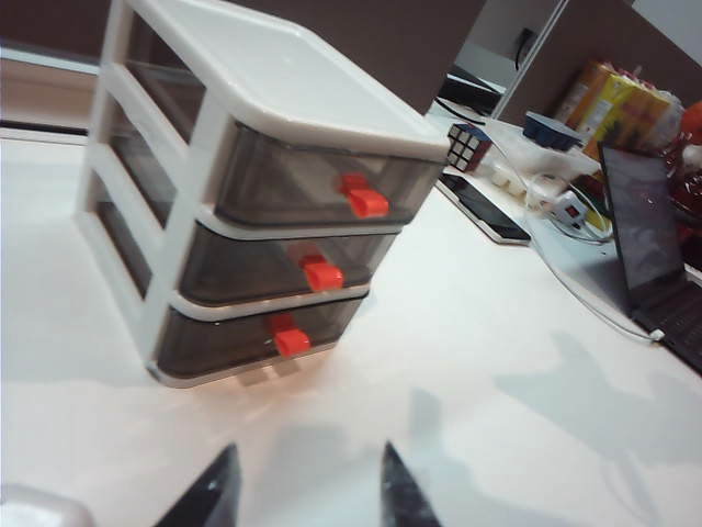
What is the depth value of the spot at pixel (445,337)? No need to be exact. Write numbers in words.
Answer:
Forty-one centimetres
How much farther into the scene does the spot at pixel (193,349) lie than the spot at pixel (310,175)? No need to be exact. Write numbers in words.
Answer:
Four centimetres
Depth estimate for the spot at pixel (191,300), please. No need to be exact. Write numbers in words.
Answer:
Twenty-four centimetres
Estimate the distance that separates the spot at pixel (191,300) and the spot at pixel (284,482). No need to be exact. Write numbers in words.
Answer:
Ten centimetres
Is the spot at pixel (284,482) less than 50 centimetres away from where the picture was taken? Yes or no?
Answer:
Yes
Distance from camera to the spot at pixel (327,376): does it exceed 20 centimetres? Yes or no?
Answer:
Yes
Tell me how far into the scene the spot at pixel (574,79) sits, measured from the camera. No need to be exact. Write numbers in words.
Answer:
Ninety-five centimetres
